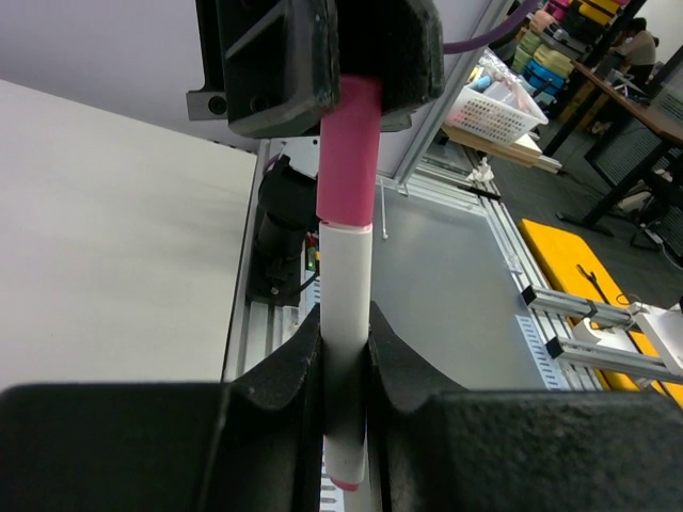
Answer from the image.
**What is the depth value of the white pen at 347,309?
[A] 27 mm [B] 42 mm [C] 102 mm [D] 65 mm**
C

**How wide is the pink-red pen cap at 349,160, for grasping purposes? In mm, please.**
13 mm

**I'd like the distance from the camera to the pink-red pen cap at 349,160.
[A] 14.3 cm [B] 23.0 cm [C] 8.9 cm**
C

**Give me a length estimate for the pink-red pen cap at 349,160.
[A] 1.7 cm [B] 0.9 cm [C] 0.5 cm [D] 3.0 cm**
D

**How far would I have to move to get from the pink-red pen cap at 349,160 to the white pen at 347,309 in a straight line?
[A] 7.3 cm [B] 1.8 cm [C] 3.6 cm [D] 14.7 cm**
C

